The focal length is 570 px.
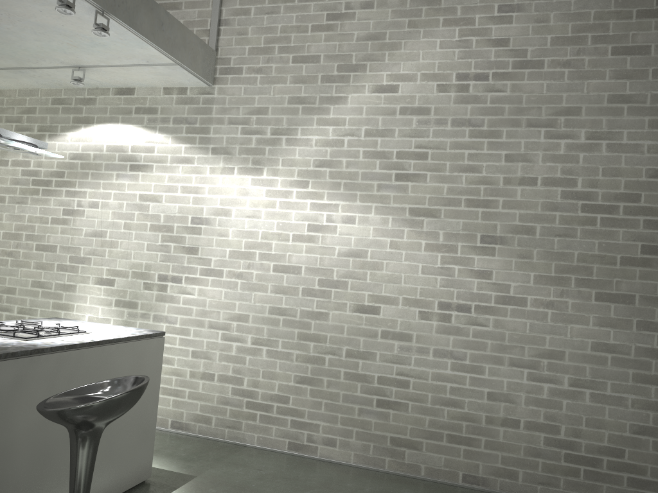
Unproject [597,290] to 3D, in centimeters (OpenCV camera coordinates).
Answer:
(188, 31, 397)

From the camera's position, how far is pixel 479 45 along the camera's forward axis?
433 cm

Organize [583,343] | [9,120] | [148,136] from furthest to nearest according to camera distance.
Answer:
[9,120] > [148,136] > [583,343]

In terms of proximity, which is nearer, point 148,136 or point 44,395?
point 44,395

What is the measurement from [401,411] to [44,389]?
8.27 ft

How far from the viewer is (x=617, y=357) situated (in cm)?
391

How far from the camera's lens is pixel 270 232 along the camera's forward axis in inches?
186

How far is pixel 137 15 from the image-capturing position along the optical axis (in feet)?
12.8

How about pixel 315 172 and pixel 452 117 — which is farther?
pixel 315 172

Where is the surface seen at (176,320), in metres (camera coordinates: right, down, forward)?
(-1.32, 0.63, 4.91)

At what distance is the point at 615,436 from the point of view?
3.88 metres

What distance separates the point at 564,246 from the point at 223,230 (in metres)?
2.69

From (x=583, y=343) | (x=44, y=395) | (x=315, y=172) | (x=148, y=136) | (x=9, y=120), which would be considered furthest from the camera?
(x=9, y=120)

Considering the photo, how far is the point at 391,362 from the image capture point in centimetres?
435

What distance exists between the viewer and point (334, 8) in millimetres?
4689

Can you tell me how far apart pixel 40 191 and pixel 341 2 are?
3.30 m

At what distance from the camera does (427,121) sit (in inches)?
173

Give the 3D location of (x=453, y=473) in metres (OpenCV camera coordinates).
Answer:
(0.91, 1.66, 4.17)

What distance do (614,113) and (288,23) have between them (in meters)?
2.65

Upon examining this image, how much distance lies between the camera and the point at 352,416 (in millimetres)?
4413

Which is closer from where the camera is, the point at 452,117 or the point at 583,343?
the point at 583,343

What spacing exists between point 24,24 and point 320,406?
3.52 metres

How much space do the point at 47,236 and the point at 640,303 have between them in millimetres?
5024
